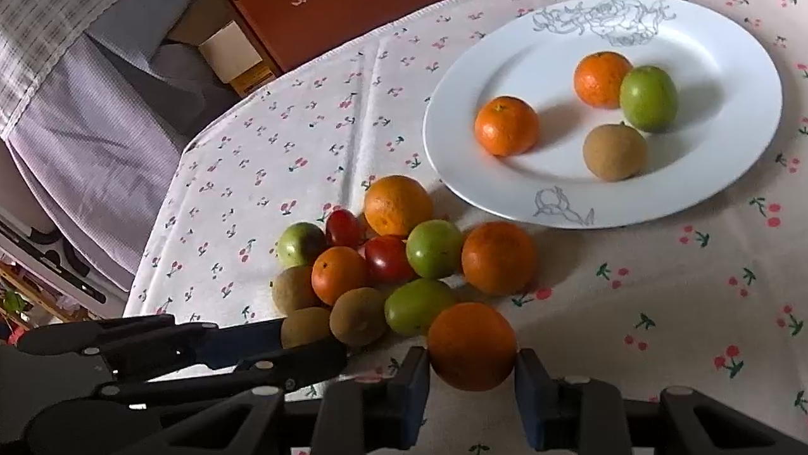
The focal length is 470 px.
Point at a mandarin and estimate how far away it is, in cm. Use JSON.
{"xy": [472, 344], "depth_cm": 13.9}
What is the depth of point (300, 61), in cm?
43.0
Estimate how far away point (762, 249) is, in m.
0.17
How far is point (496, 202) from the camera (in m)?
0.22
